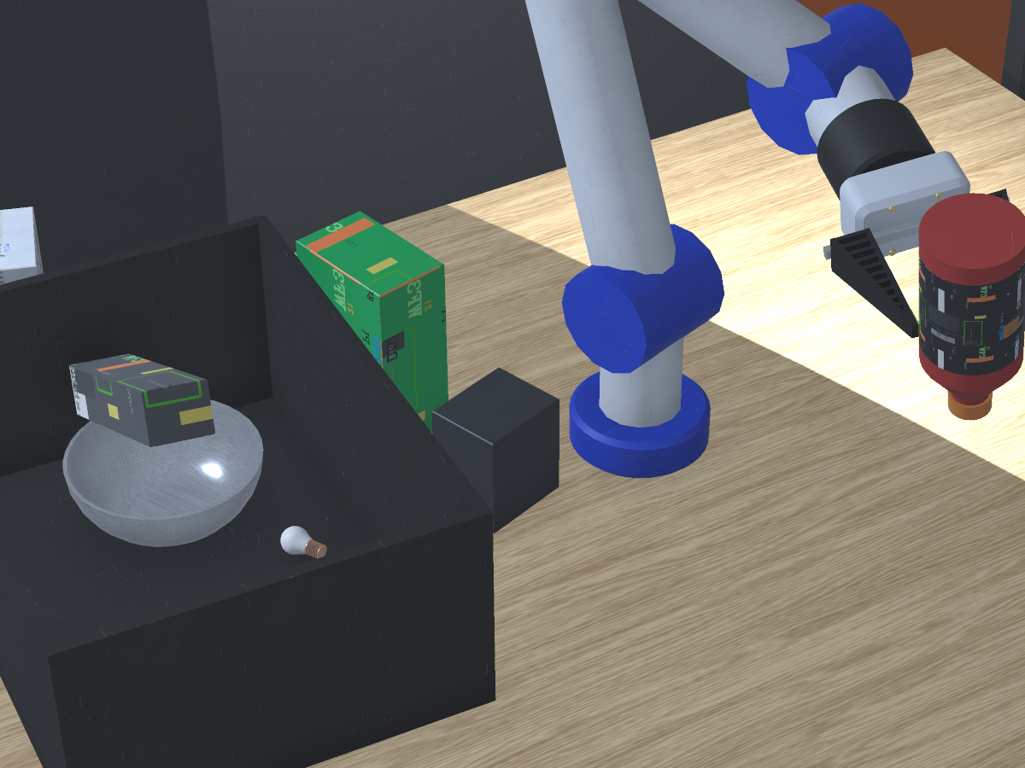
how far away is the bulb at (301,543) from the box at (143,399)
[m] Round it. About 0.2 metres apart.
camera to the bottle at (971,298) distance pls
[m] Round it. It's 1.5 metres away.
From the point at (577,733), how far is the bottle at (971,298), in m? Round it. It comes to 0.4 metres.
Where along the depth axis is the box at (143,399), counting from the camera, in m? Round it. 1.6 metres, roughly.
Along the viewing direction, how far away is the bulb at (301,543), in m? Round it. Its depth is about 1.8 metres.
